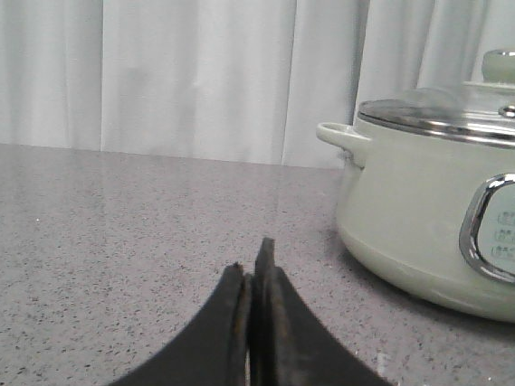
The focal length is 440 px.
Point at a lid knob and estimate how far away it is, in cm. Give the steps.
Pixel: (506, 65)
Endpoints: (511, 83), (514, 49)
Size in pixels = sqrt((514 - 511)^2 + (83 - 49)^2) = 34 px
Actual size: about 2.7 cm
Distance from the camera = focal length * actual size / size in pixels = 440 * 2.7 / 34 = 34.9 cm
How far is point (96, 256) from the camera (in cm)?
38.7
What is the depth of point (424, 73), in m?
0.74
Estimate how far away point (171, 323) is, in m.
0.30
